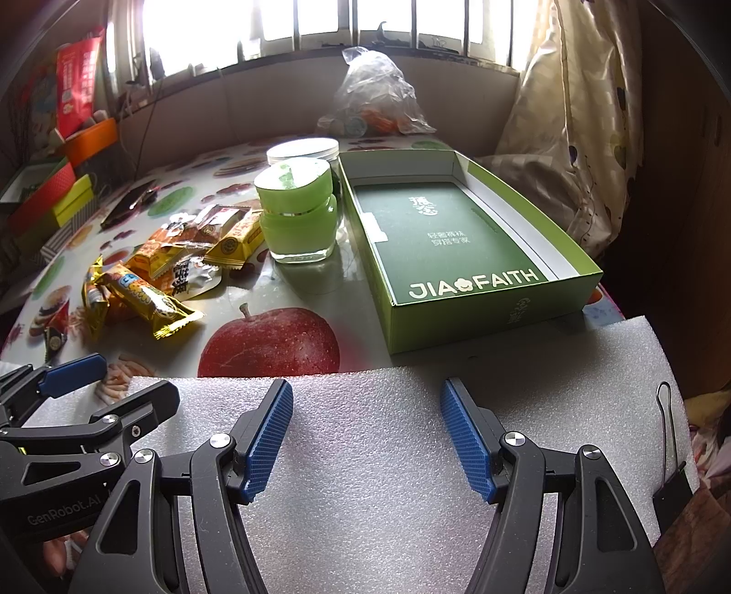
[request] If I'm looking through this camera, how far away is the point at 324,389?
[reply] I'd estimate 0.128 m.
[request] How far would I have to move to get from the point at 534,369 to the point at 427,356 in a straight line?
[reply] 0.062 m
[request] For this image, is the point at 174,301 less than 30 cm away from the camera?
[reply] Yep.
